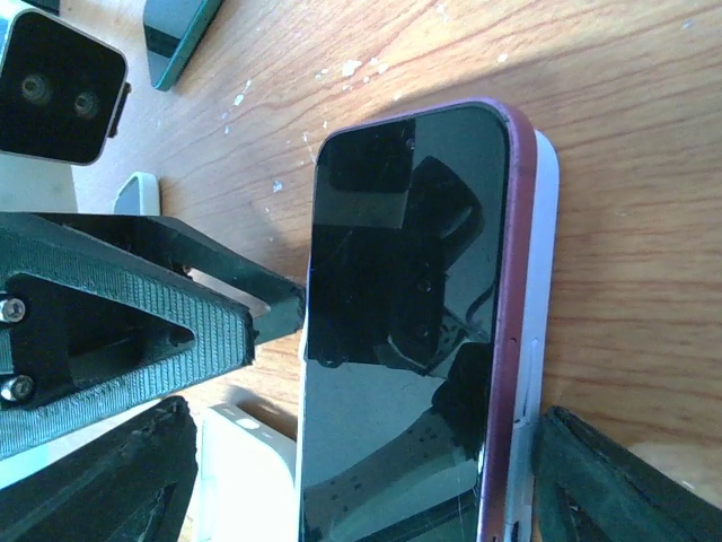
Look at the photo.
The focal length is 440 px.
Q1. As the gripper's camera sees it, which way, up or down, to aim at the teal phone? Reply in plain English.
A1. Pointing the TCP at the teal phone means moving it in the image up.

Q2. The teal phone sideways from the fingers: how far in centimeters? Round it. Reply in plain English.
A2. Measured left/right from the fingertips, the teal phone sits 11 cm to the left.

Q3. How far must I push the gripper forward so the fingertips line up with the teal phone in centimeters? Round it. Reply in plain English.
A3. Along the tool axis, the teal phone sits beyond the tool tip by 21 cm.

